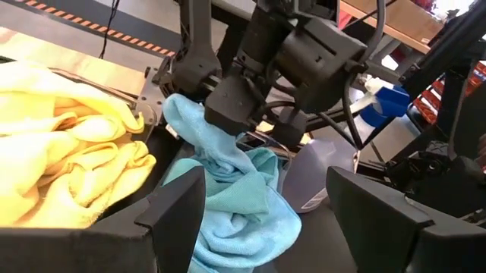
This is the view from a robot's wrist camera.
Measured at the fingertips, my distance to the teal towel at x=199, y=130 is 18.8 cm.
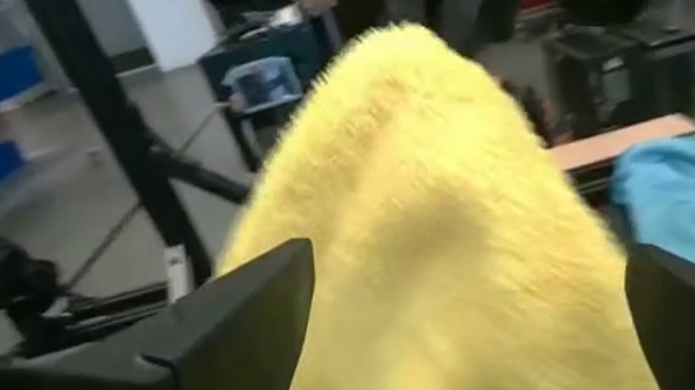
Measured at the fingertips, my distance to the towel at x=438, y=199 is 1.6 cm.
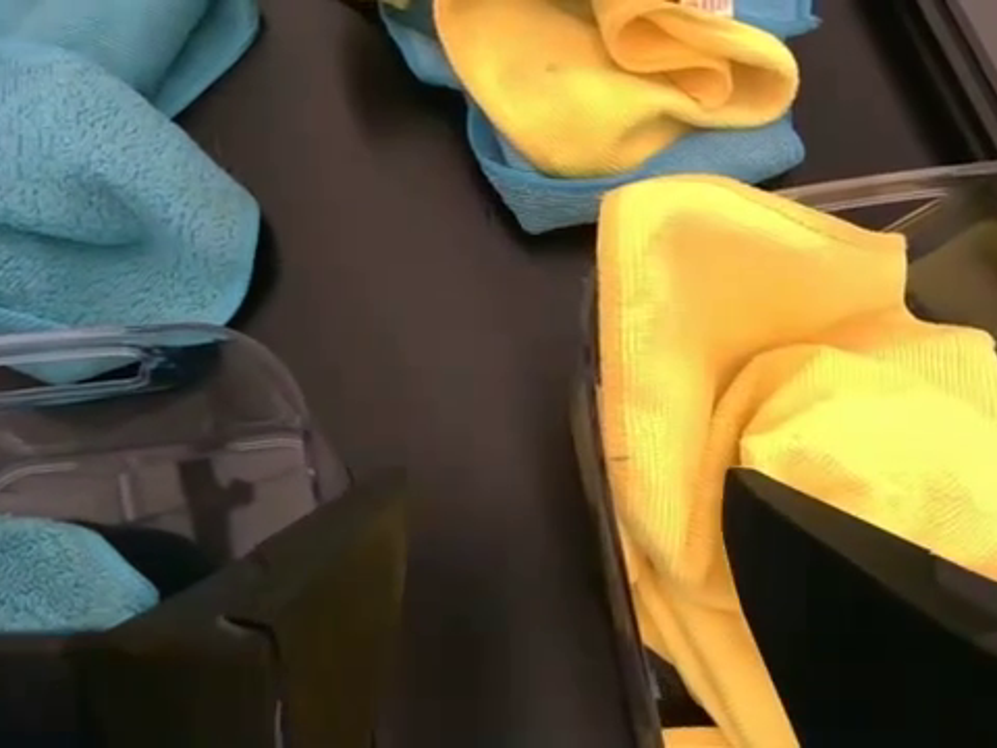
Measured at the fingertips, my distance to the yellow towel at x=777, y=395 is 11.6 cm.
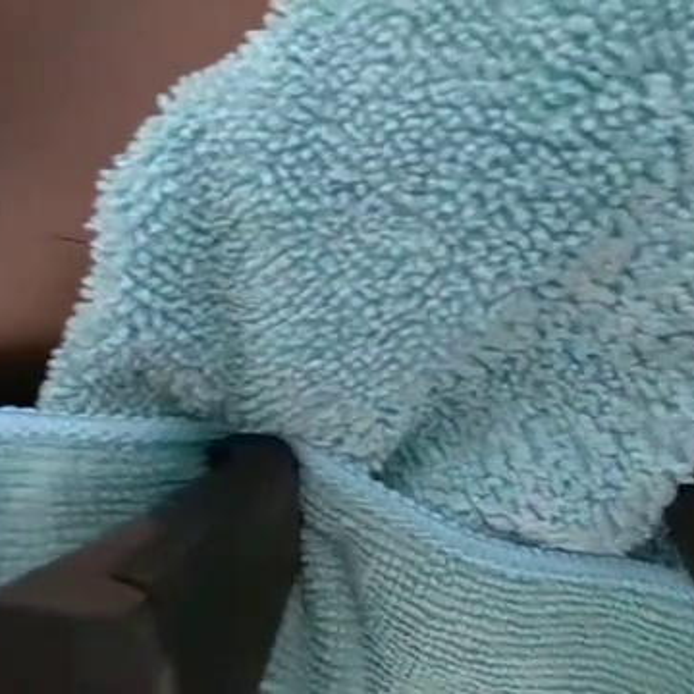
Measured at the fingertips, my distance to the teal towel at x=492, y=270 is 4.2 cm.
